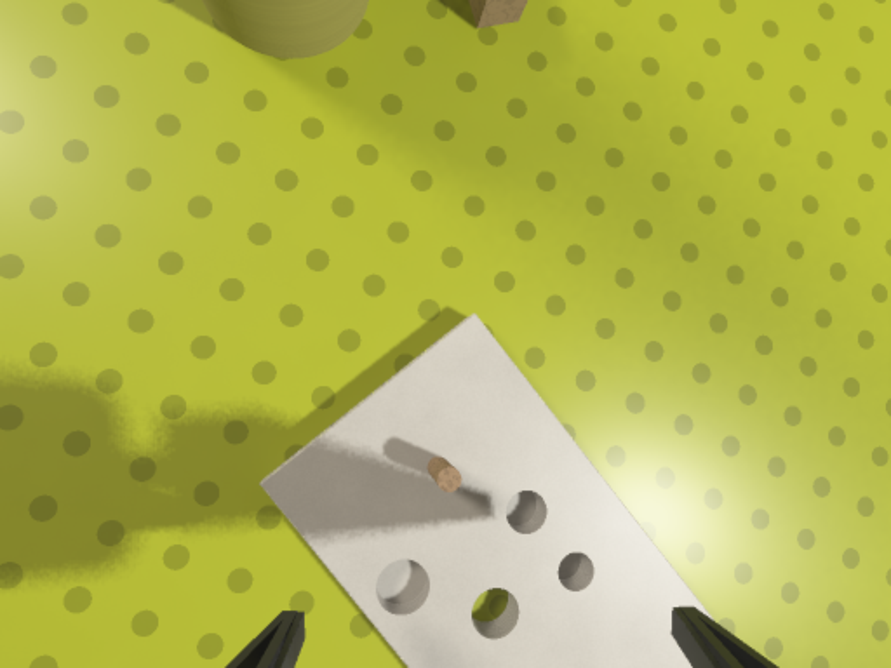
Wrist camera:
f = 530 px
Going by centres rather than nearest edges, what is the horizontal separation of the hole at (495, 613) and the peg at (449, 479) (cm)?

~4.9 centimetres.

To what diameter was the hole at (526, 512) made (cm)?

~1.4 centimetres.

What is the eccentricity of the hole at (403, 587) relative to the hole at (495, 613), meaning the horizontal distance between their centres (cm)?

~3.0 centimetres.

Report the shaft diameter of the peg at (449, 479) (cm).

~0.7 centimetres.

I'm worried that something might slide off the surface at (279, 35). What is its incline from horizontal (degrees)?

~88 deg.

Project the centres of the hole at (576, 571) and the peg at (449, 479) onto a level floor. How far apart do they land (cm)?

~5.6 centimetres.

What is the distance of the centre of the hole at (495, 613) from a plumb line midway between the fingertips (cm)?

~2.2 centimetres.

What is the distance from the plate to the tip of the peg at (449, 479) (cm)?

~2.1 centimetres.

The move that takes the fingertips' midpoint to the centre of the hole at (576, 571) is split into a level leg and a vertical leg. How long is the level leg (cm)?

~4.1 centimetres.

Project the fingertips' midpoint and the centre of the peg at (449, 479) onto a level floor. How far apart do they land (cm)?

~2.8 centimetres.

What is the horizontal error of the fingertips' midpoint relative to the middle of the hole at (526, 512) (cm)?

~2.7 centimetres.

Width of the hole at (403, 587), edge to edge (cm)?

~1.6 centimetres.

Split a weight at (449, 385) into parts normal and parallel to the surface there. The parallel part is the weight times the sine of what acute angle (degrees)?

~0 deg.

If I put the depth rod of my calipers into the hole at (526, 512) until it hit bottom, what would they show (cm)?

~1.0 centimetres.

